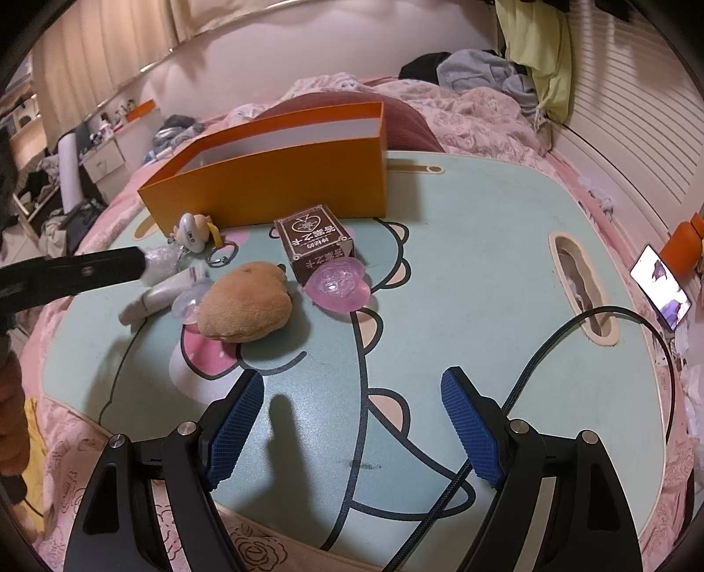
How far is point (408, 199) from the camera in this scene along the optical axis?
21.5 cm

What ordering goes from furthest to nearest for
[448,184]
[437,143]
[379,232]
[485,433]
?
[437,143] > [448,184] > [379,232] > [485,433]

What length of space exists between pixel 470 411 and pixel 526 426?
21 mm

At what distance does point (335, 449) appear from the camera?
10.6 cm

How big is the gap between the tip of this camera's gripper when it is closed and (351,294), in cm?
4.1

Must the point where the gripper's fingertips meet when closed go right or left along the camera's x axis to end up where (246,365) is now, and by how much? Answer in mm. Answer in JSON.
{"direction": "left", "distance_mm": 59}

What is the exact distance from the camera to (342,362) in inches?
5.23

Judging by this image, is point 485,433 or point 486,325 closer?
point 485,433

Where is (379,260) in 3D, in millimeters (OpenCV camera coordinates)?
(18, -25, 174)

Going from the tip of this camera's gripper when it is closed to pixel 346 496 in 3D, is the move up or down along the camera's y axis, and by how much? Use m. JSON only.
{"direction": "down", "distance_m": 0.046}

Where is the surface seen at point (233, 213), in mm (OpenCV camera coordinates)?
(-101, -74, 209)

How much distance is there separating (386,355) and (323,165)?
13.0cm

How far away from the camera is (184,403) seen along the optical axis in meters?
0.126

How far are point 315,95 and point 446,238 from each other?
1.011 feet

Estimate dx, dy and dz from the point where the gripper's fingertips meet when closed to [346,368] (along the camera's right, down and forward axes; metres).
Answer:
(-0.004, -0.003, 0.001)

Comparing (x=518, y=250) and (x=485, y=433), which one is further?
(x=518, y=250)

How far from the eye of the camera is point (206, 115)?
1.090 meters

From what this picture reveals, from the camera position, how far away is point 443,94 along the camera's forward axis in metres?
0.749

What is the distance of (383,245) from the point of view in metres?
0.183

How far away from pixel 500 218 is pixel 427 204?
6.2 cm

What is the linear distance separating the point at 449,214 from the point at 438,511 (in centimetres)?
19.7

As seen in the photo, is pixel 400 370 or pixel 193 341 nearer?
pixel 400 370

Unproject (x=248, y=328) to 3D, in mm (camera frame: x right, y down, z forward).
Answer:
(-50, 14, 125)

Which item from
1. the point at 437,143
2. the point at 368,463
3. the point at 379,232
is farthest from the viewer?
the point at 437,143

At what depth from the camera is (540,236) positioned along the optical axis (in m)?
0.171

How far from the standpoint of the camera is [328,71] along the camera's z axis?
3.082ft

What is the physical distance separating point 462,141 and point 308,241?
46.6 cm
